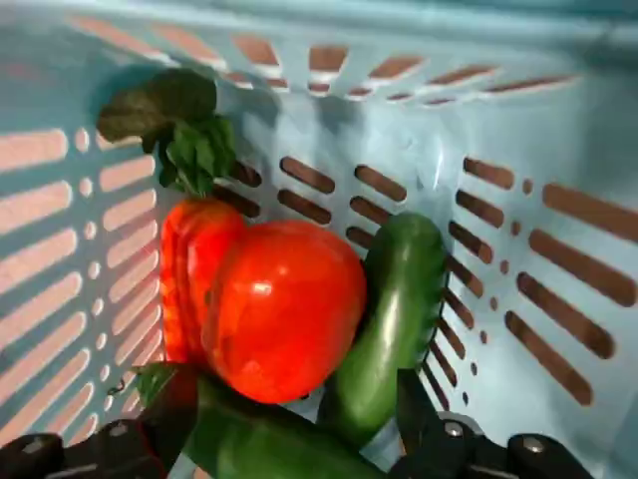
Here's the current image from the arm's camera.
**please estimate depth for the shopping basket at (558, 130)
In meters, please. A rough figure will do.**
0.12 m

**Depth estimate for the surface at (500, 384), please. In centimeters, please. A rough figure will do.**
15 cm

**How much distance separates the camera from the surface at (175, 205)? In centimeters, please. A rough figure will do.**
19 cm

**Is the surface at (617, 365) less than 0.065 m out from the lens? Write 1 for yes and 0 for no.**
0

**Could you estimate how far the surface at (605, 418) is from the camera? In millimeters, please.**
107 mm

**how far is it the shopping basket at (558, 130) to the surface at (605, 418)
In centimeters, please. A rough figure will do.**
9 cm

